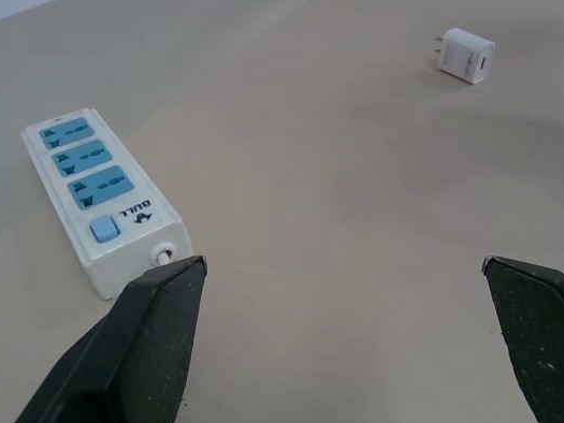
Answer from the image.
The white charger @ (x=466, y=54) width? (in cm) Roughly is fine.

~5 cm

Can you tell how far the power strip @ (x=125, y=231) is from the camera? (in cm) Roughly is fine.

~21 cm

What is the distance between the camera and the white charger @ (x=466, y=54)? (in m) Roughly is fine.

~0.39 m

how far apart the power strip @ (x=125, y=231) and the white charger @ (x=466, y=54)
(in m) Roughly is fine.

~0.34 m

